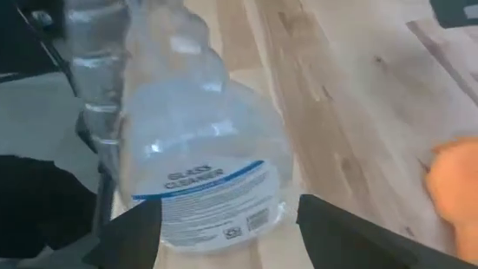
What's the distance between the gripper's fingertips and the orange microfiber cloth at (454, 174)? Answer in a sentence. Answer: Measured at the fingertips, my distance to the orange microfiber cloth at (454, 174) is 22.3 centimeters.
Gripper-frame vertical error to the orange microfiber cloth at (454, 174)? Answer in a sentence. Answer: The up/down offset of the orange microfiber cloth at (454, 174) from the tool axis, in the tool frame, is 3.6 centimeters down.
